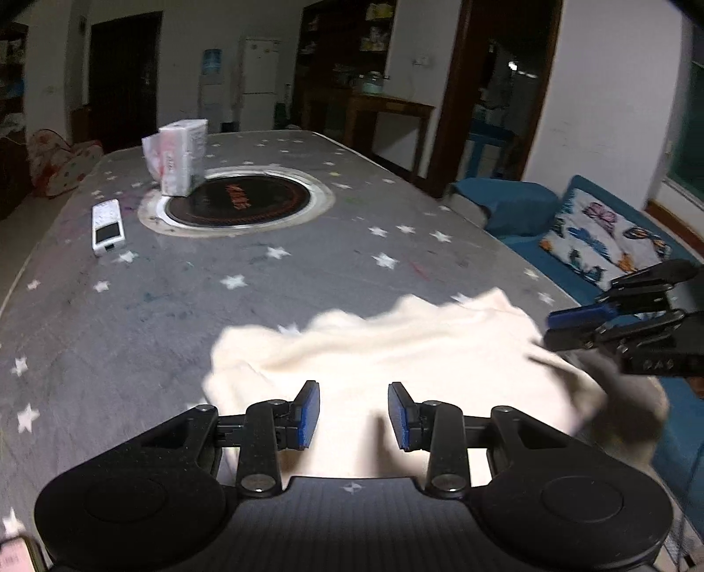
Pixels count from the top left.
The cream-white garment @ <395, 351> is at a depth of 23.4 cm.
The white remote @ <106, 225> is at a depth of 33.4 cm.
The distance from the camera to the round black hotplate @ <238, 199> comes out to 47.0 cm.
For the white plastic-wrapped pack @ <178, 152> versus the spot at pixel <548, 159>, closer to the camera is the white plastic-wrapped pack @ <178, 152>.
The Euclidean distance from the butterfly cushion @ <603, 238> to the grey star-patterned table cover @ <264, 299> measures 153.8 cm.
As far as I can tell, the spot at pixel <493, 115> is 303.2 cm from the camera.
